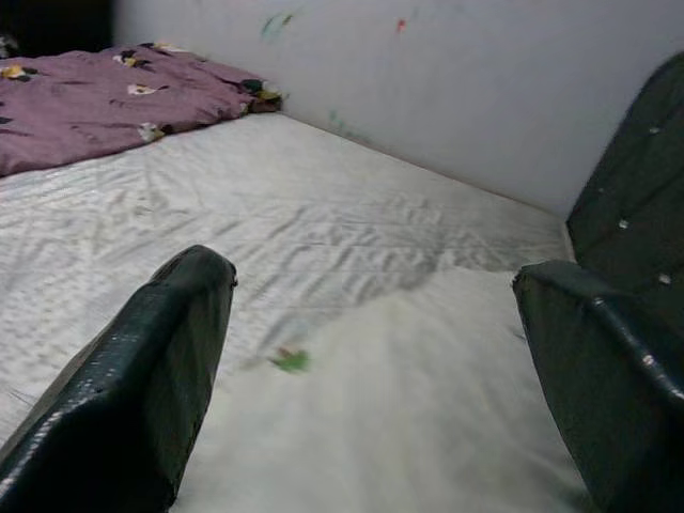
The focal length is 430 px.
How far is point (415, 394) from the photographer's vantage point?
0.389 metres

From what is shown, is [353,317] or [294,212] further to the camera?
[294,212]

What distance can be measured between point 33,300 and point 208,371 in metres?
0.636

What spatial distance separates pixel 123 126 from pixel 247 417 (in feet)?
3.164

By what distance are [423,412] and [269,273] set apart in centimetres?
45.1

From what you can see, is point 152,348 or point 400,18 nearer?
point 152,348

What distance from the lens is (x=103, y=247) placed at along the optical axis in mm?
718

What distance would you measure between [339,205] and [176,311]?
1.011m

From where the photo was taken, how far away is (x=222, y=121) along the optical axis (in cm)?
138.2

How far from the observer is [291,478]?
1.081 ft

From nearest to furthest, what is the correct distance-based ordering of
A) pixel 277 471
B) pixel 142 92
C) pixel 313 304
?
pixel 277 471
pixel 313 304
pixel 142 92

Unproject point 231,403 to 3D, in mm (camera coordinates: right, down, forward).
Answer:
(-100, 138, 394)

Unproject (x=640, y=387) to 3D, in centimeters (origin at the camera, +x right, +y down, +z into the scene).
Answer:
(4.2, 1.9, 6.2)

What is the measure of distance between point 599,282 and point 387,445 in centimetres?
30.6

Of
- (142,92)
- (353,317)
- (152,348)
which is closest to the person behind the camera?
(152,348)

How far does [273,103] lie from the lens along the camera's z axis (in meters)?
1.584

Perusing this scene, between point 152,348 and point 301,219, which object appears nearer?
point 152,348

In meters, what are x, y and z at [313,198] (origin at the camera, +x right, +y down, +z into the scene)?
(-0.069, -0.129, 1.073)

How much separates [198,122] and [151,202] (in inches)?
19.58

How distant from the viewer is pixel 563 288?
0.270ft

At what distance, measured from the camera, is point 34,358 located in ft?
1.690

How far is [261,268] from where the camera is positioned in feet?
2.541

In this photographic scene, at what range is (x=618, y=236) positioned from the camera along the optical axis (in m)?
0.933
